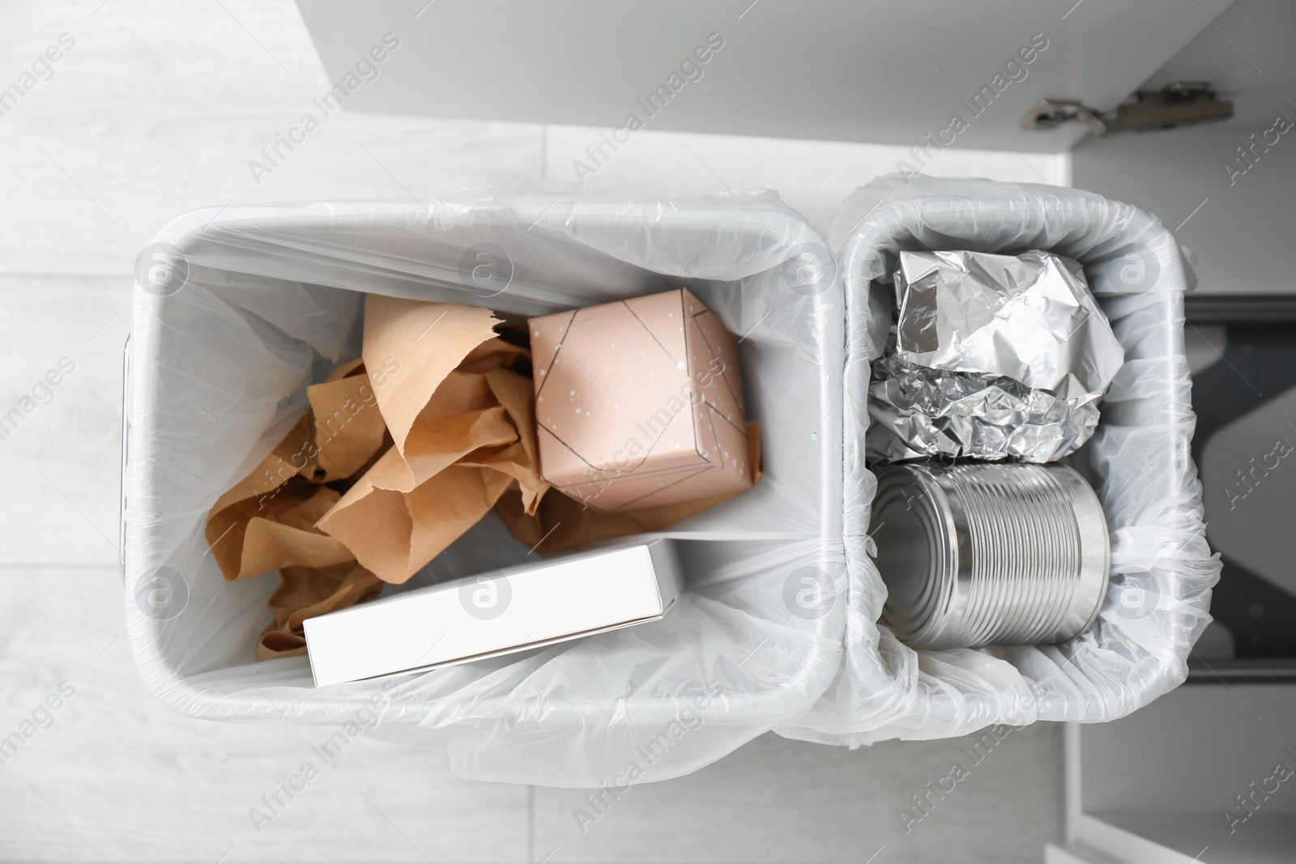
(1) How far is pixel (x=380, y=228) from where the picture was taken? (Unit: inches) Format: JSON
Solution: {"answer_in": 16.5}
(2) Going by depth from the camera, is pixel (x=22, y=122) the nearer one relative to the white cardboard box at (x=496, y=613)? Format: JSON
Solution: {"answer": false}
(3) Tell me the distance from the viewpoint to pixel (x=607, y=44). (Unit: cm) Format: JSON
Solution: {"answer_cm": 53.0}
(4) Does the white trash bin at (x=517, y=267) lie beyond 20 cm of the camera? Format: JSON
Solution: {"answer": true}
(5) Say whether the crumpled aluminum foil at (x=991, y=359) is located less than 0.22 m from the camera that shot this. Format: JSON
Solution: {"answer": false}
